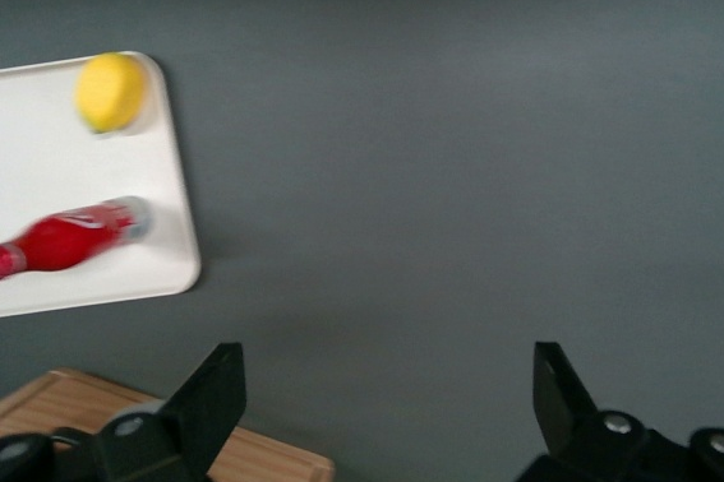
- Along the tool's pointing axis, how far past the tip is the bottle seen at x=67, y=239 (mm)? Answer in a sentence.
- The approach-axis offset between the TCP and the bottle seen at x=67, y=239 is 248 mm.
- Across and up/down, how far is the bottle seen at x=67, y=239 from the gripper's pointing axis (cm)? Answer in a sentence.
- Aligning the claw with the bottle seen at x=67, y=239 in the tool frame takes 28.1 cm to the left and 2.6 cm down.
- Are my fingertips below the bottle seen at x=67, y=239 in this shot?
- Yes.
